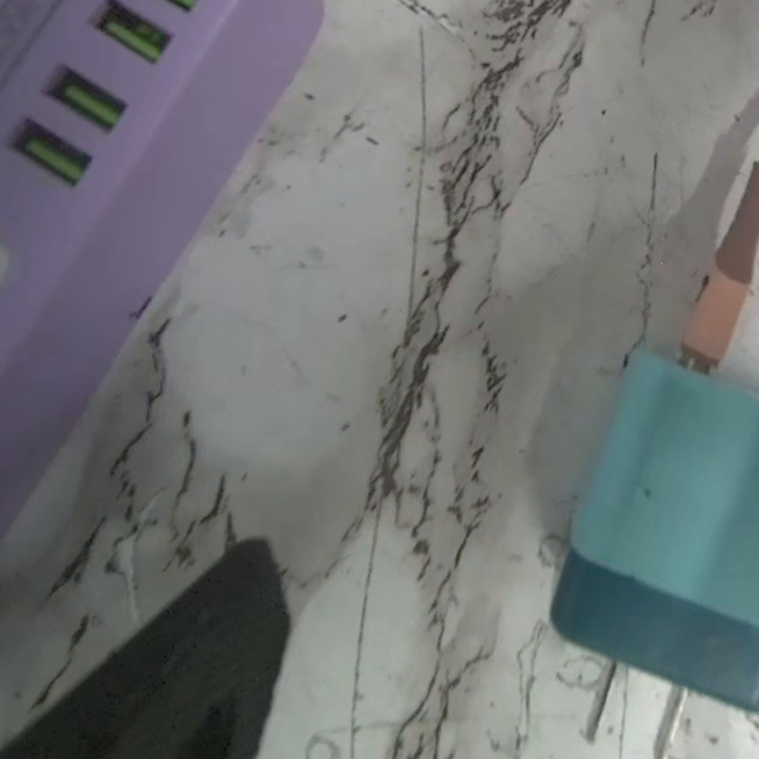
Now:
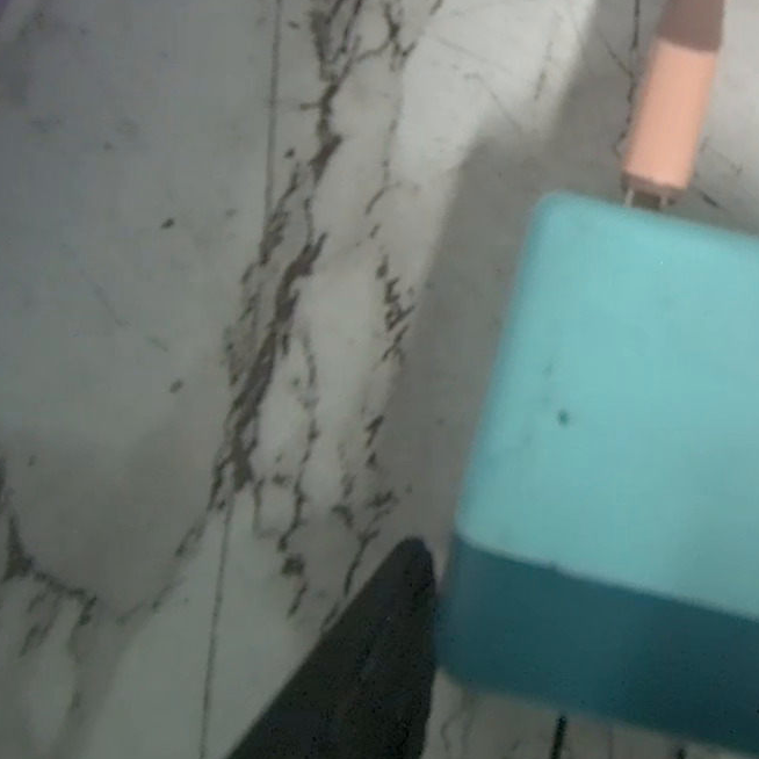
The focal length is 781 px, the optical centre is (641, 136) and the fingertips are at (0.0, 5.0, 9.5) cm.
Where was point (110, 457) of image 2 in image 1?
[298, 475]
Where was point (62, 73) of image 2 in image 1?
[271, 215]
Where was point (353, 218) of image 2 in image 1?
[466, 316]
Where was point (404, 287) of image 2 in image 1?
[499, 362]
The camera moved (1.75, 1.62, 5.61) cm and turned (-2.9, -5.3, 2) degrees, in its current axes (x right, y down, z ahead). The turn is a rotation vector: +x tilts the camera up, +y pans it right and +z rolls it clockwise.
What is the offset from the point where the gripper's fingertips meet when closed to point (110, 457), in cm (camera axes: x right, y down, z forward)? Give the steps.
Match in image 1: (298, 475)
Lens distortion: small
With the camera's turn undone = (298, 475) rotated by (2.9, 5.3, -2) degrees = (397, 428)
Parallax in x = 397 - 110 = 287 px
Pixels from centre = 397 - 641 = -244 px
Depth = (focal length * move right - pixels from centre * move ahead) / parallax = (781 * 1.75 - (-244) * 5.61) / 287 = (1366.75 - (-1368.84)) / 287 = 2735.59 / 287 = 9.5 cm
Right of the camera ≈ -6.5 cm
Down from the camera ≈ 3.7 cm
From the fingertips = (right, down, depth) - fingertips = (-6.5, 3.7, 9.5) - (0.0, 5.0, 9.5) = (-6.5, -1.3, 0.0) cm
Would closing now pinch that exact spot? no
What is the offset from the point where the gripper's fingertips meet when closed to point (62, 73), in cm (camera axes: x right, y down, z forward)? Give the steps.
Match in image 1: (271, 215)
Lens distortion: small
With the camera's turn undone = (271, 215) rotated by (2.9, 5.3, -2) degrees = (359, 184)
Parallax in x = 359 - 62 = 297 px
Pixels from centre = 359 - 641 = -282 px
Depth = (focal length * move right - pixels from centre * move ahead) / parallax = (781 * 1.75 - (-282) * 5.61) / 297 = (1366.75 - (-1582.02)) / 297 = 2948.77 / 297 = 9.9 cm
Right of the camera = (x - centre x) * depth / focal length = (62 - 641) * 9.9 / 781 = -7.3 cm
Down from the camera = (y - centre y) * depth / focal length = (73 - 136) * 9.9 / 781 = -0.8 cm
From the fingertips = (right, down, depth) - fingertips = (-7.3, -0.8, 9.9) - (0.0, 5.0, 9.5) = (-7.3, -5.8, 0.4) cm
Would closing now pinch that exact spot? no
